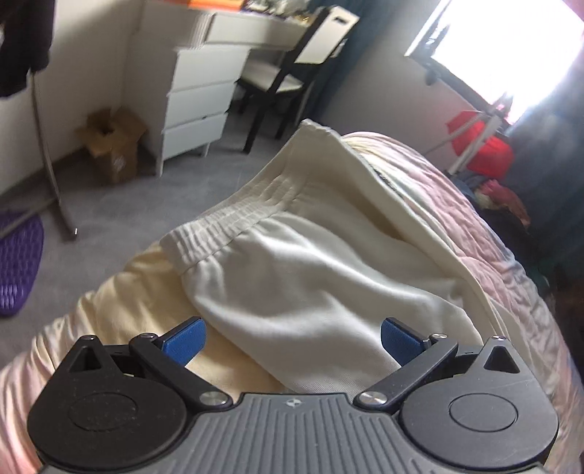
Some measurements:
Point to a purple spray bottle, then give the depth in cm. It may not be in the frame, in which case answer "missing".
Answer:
missing
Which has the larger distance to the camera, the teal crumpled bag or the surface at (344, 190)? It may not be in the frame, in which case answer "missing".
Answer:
missing
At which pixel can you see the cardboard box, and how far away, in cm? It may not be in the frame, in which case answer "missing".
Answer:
(110, 142), 84.6 cm
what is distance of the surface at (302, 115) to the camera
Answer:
Around 179.3 cm
